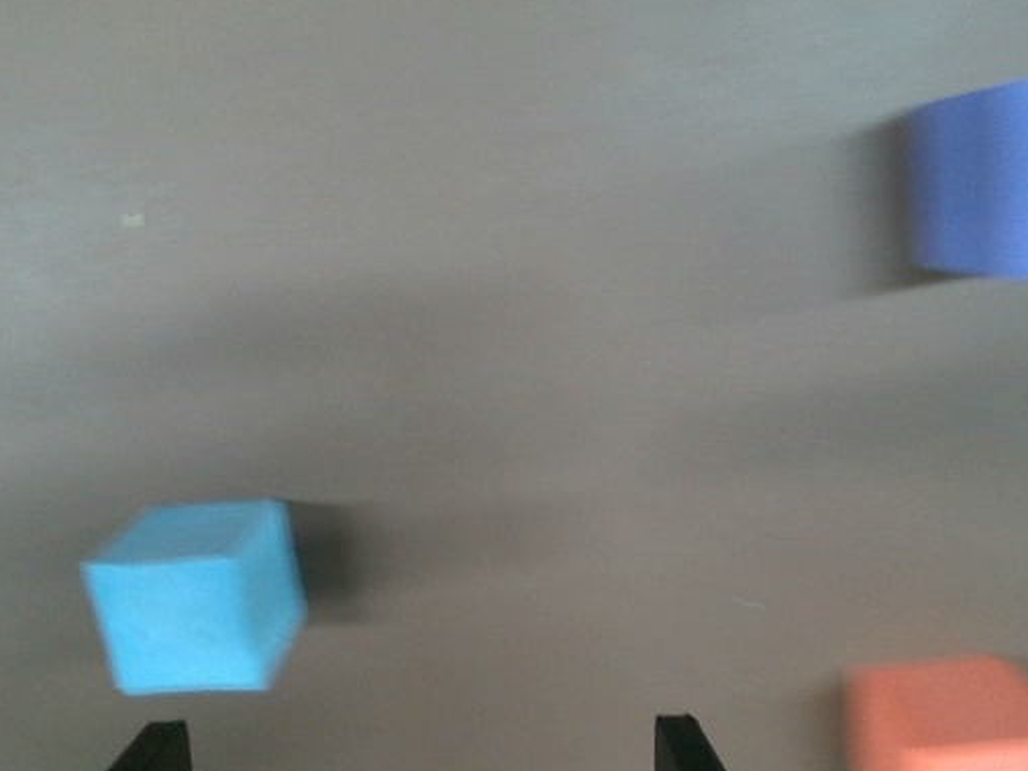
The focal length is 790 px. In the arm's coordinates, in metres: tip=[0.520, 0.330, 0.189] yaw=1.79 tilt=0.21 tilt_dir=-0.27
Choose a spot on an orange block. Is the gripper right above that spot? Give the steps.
Orange block: pixel (975, 767)
Where the gripper would land: (490, 453)
Offset right in the image ≈ 0.196 m
Offset up in the image ≈ -0.111 m
Image right, in the arm's axes = (cos(yaw), sin(yaw)) = (cos(1.79), sin(1.79)) = (-0.217, 0.976)
Image up, in the arm's axes = (-sin(yaw), cos(yaw)) = (-0.976, -0.217)
Move = offset right * image right + offset up * image up = 0.196 * (-0.217, 0.976) + (-0.111) * (-0.976, -0.217) = (0.066, 0.215) m
Goal = tip + move = (0.520, 0.330) + (0.066, 0.215) = (0.586, 0.545) m
Distance to move = sqrt(0.066^2 + 0.215^2) = 0.225 m
Lined up (within 0.02 m)? 0.225 >= 0.02, so no
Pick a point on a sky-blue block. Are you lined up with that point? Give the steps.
Sky-blue block: pixel (196, 590)
Where the gripper would land: (490, 453)
Offset right in the image ≈ -0.108 m
Offset up in the image ≈ -0.036 m
Image right, in the arm's axes = (cos(yaw), sin(yaw)) = (cos(1.79), sin(1.79)) = (-0.217, 0.976)
Image up, in the arm's axes = (-sin(yaw), cos(yaw)) = (-0.976, -0.217)
Move = offset right * image right + offset up * image up = -0.108 * (-0.217, 0.976) + (-0.036) * (-0.976, -0.217) = (0.059, -0.098) m
Goal = tip + move = (0.520, 0.330) + (0.059, -0.098) = (0.579, 0.232) m
Distance to move = sqrt(0.059^2 + (-0.098)^2) = 0.114 m
Lined up (within 0.02 m)? 0.114 >= 0.02, so no
